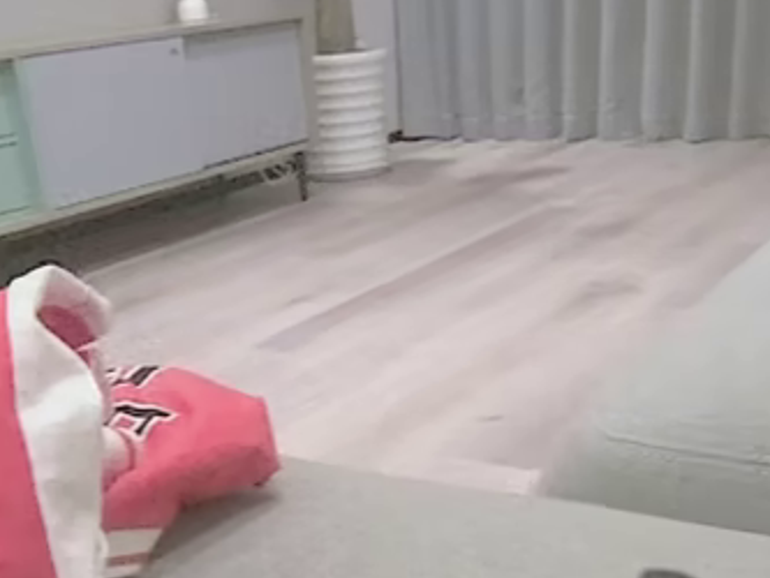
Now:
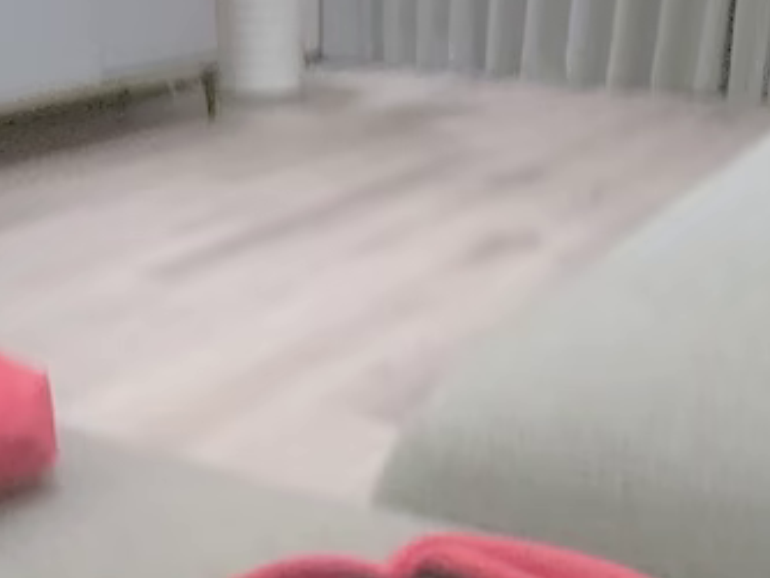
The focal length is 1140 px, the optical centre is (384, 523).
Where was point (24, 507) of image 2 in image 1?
[257, 512]
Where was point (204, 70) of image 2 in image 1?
[295, 155]
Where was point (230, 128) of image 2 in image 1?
[322, 207]
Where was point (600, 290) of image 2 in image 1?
[730, 307]
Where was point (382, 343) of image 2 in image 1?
[494, 393]
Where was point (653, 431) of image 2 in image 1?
out of view
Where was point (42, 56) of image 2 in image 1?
[147, 153]
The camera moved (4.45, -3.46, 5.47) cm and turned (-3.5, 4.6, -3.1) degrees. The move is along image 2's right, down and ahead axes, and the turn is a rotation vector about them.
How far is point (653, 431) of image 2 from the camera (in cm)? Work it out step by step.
Match in image 1: out of view, so can't triangulate
Estimated depth ~ 55.5 cm
